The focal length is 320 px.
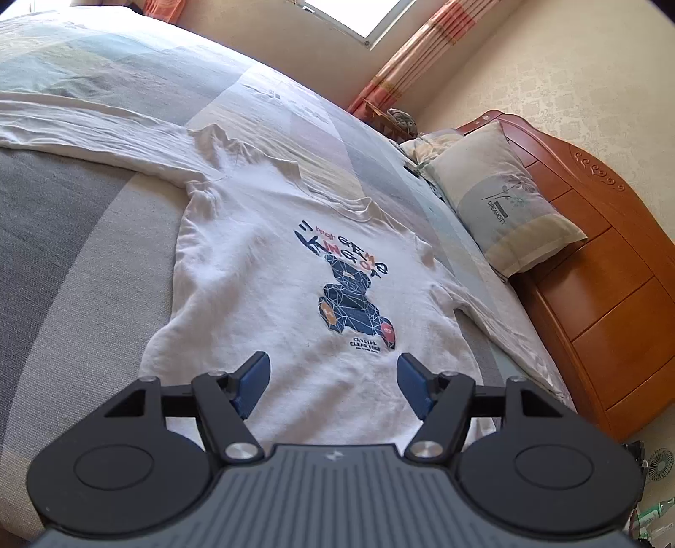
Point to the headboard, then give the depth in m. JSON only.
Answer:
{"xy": [599, 270], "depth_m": 0.766}

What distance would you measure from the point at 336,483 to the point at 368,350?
0.848 feet

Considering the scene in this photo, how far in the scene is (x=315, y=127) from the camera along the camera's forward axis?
765mm

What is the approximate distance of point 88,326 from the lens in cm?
15.3

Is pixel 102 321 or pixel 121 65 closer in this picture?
pixel 102 321

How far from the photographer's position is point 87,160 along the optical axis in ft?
0.732

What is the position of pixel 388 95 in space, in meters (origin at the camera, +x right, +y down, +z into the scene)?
(0.430, -1.488, 2.123)

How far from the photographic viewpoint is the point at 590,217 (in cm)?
86.6

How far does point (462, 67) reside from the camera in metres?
2.029

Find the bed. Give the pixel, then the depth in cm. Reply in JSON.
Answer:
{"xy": [76, 261], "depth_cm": 16.9}

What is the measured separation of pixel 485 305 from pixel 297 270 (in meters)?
0.512

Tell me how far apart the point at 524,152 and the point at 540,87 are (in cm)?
64.9

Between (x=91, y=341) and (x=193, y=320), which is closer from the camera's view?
(x=91, y=341)

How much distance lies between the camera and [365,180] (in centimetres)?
67.9

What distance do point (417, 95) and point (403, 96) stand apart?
0.132 meters

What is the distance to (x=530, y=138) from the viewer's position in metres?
1.244

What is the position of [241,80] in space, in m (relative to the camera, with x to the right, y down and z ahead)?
(-0.252, -0.554, 0.696)

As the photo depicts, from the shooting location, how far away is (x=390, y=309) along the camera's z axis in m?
0.382

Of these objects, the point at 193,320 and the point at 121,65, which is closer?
the point at 193,320
